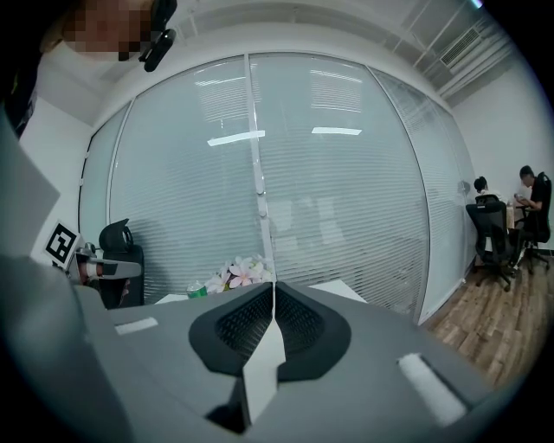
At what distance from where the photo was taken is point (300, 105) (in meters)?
0.58

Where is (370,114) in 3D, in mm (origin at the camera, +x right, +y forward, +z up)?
(612, 602, 682)

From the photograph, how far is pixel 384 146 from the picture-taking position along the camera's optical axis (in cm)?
59.5

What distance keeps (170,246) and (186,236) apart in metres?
0.12

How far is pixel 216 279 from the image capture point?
28.9 cm

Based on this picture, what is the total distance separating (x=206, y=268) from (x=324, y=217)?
0.59m

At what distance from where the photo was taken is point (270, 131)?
1.864 feet

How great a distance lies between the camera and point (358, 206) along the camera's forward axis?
572 mm

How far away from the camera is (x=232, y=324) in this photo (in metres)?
0.06

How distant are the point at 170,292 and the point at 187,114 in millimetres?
1030

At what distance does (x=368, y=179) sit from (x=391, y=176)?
0.19m

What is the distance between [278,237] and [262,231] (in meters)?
0.07

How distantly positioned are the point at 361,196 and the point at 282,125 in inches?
20.90

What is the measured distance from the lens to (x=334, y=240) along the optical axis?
562mm

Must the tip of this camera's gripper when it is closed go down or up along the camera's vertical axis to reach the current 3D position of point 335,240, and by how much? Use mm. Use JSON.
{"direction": "down", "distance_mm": 46}

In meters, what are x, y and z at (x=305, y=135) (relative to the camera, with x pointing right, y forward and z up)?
(0.144, 0.575, 0.415)

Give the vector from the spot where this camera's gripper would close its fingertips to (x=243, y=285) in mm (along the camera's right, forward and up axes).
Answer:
(-69, 168, -97)

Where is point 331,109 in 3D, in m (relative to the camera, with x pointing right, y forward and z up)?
(0.318, 0.590, 0.635)

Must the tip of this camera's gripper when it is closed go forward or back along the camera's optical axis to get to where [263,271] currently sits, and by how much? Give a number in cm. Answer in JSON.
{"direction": "forward", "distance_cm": 21.9}

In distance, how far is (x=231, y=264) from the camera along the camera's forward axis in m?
0.32

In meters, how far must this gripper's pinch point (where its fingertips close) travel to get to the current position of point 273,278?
0.48

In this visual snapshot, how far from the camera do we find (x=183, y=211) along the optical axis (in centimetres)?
55.4
